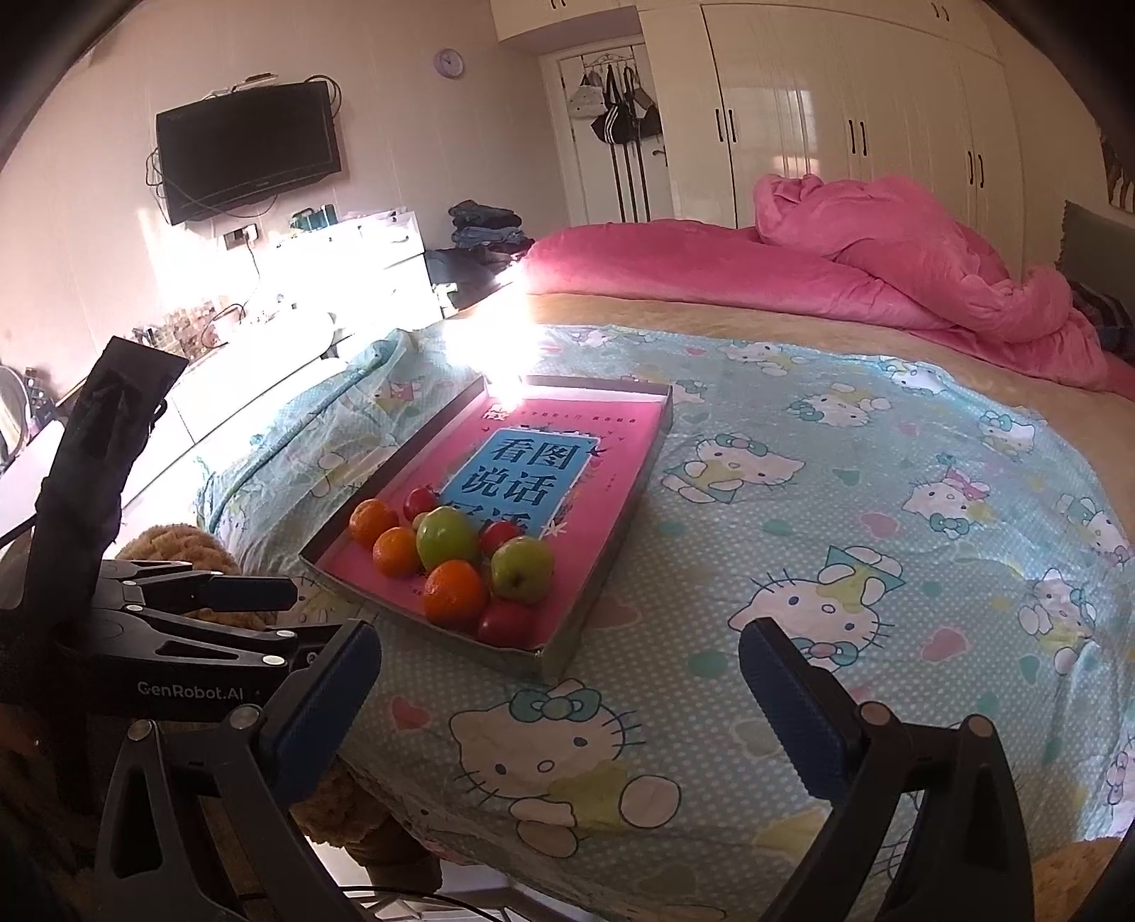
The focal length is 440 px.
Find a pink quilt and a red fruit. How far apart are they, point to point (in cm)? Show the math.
Pink quilt: pixel (880, 254), depth ≈ 56.7 cm
Red fruit: pixel (506, 622), depth ≈ 23.7 cm
Gap across the image ≈ 83.0 cm
Depth gap = 56.7 - 23.7 = 33.0 cm
Distance = √(gap across the image² + depth gap²) = √(83.0² + 33.0²) = 89.3 cm
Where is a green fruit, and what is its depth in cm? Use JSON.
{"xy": [447, 536], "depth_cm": 27.3}
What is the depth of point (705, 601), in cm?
26.2
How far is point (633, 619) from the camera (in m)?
0.262
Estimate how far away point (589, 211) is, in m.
2.979
